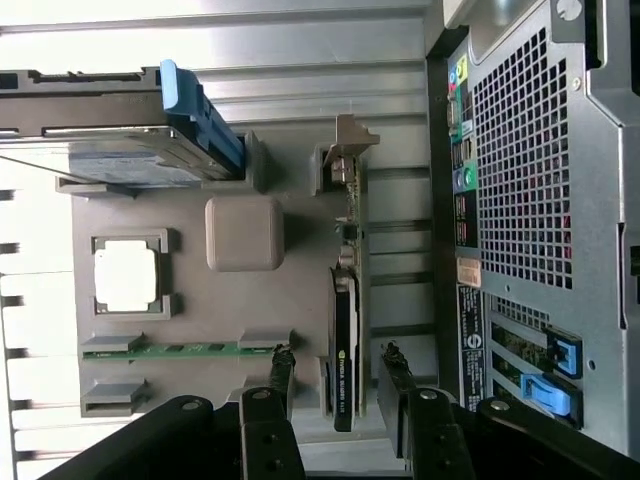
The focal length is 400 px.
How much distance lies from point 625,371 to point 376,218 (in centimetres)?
18.7

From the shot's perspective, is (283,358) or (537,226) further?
(537,226)

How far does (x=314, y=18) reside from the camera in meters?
0.292

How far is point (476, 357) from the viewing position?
0.284 meters

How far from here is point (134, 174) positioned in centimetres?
22.5

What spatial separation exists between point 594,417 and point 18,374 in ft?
1.208

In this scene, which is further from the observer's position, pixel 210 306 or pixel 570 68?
pixel 210 306

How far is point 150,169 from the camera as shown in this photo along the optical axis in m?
0.210

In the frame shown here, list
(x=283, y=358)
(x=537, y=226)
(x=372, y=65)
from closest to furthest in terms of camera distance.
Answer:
(x=283, y=358) → (x=537, y=226) → (x=372, y=65)

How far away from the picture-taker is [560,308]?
0.539 feet

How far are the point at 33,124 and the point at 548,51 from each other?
0.203m

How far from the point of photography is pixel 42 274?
295 mm

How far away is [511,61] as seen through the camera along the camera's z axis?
19.4cm

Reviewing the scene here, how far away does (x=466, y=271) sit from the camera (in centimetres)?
26.4

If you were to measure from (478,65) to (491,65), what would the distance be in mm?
19

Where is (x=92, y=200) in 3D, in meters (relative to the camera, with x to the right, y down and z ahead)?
(-0.166, -0.032, 0.287)

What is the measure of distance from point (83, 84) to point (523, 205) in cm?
19.4

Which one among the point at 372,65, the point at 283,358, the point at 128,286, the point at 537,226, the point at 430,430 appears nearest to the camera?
the point at 430,430

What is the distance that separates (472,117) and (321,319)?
17.2 cm

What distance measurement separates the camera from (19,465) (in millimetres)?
302

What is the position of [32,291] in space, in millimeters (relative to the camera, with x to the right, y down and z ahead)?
(-218, 36, 296)

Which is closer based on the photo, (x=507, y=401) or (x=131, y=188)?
(x=507, y=401)

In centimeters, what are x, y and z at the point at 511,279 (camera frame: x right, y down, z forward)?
(10.1, 1.8, 20.6)
